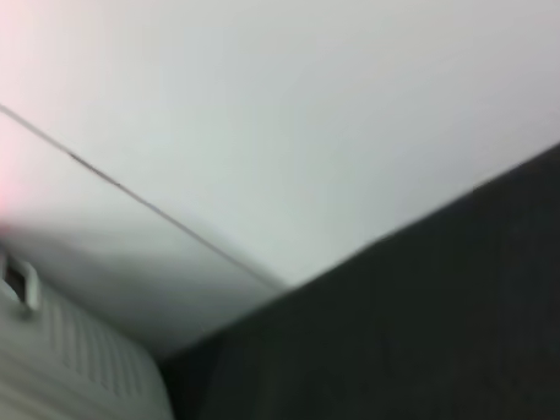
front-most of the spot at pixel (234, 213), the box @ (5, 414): box @ (5, 414)
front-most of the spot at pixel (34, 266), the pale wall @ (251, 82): pale wall @ (251, 82)
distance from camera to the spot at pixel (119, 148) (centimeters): 54.5
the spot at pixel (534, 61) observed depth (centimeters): 45.4
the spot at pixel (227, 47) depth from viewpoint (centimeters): 47.6
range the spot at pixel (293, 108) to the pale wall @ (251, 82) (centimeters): 3.3
